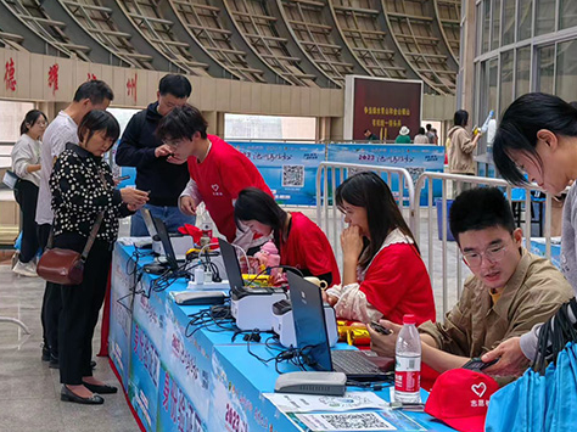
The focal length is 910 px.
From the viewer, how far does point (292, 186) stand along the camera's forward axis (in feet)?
40.1

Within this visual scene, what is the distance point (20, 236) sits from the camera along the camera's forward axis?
8332 mm

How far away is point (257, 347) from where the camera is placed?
2693 mm

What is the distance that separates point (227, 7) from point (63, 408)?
20.1 metres

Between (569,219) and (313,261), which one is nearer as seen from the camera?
(569,219)

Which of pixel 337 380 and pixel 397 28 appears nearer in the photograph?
pixel 337 380

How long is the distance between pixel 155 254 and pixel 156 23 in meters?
17.9

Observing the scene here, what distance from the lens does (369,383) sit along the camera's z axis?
2284 mm

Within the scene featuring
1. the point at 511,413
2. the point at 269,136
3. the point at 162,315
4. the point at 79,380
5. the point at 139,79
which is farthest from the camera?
the point at 269,136

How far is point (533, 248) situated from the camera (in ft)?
16.0

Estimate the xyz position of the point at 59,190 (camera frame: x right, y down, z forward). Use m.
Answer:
(-1.02, -0.11, 4.02)

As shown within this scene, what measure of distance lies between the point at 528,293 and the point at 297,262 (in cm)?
146

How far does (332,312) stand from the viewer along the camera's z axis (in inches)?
103

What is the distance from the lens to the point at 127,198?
14.3 ft

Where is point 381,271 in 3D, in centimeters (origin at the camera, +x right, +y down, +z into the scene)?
(31, 19, 302)

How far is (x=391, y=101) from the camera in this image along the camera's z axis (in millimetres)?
19137

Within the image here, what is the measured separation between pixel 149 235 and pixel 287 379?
333 cm

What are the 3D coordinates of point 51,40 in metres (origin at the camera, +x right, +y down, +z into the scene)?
(-4.58, -3.39, 17.57)

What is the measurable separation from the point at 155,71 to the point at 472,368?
1796 centimetres

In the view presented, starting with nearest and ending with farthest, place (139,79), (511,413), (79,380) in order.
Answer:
(511,413), (79,380), (139,79)

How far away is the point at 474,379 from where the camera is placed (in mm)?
2011

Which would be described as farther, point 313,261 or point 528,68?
point 528,68

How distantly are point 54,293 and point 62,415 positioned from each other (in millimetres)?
762
